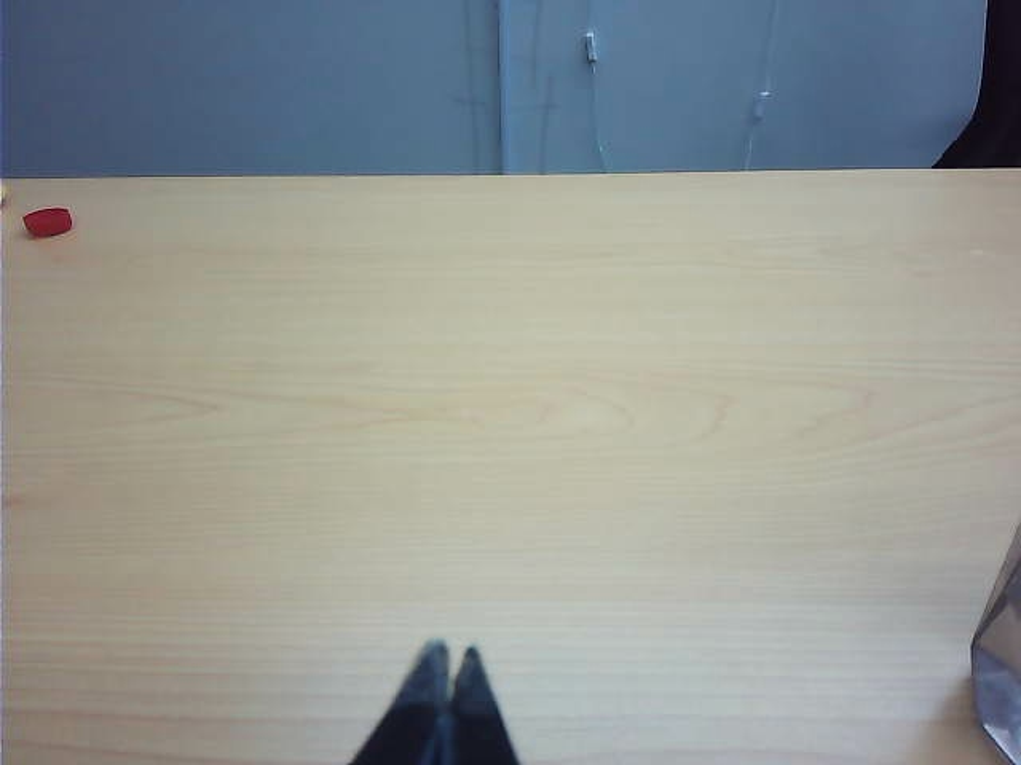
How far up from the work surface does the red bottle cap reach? 1.6 cm
